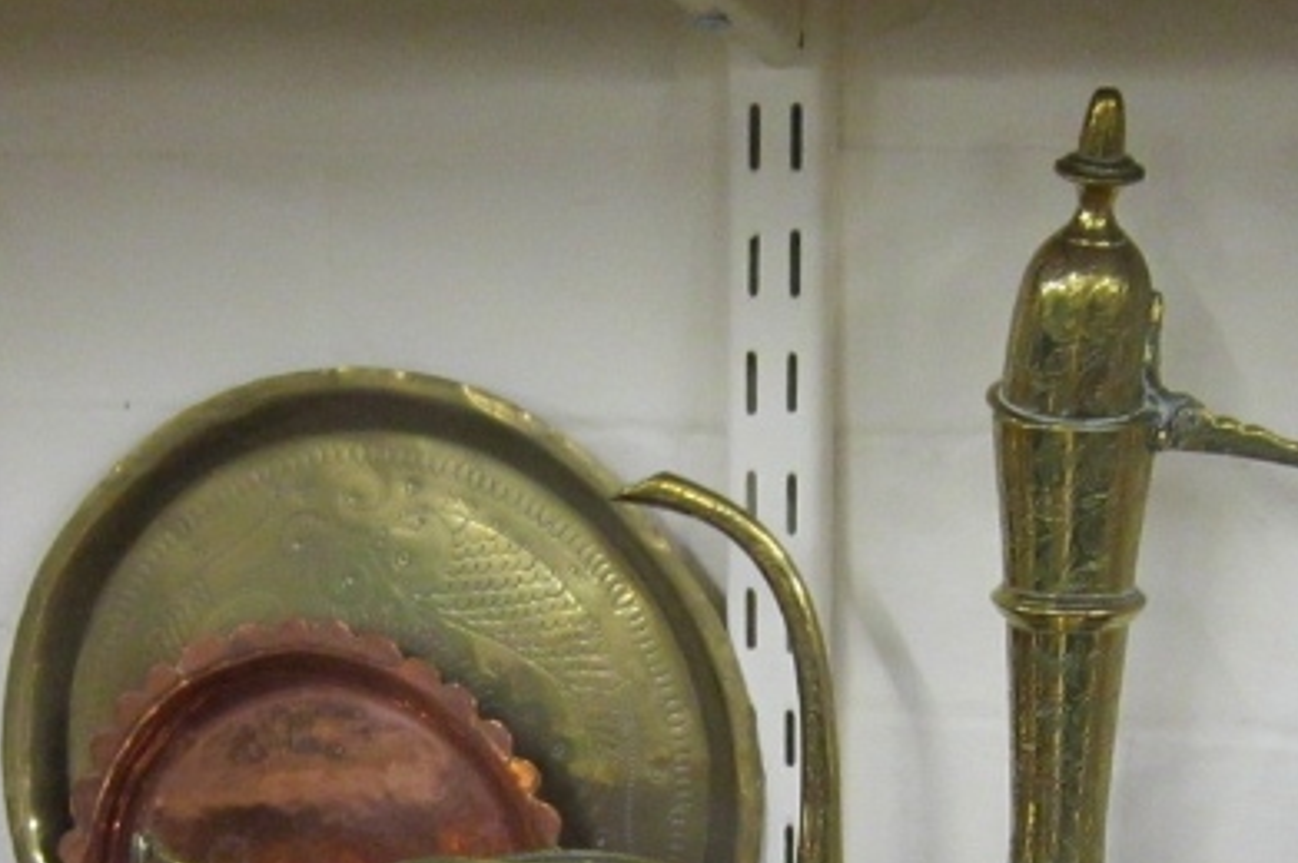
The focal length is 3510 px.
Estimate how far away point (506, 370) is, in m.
1.071
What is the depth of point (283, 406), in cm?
109.2
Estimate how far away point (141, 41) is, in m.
1.087
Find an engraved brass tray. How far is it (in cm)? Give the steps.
Position in the image: (419, 582)
Edges: (61, 536), (738, 682)
Apparent span = sqrt((738 - 61)**2 + (682 - 536)**2) = 693 px
Physical span ~ 21.4 cm
Distance from the camera = focal length * physical span / apparent span = 3510 * 21.4 / 693 = 108.4 cm
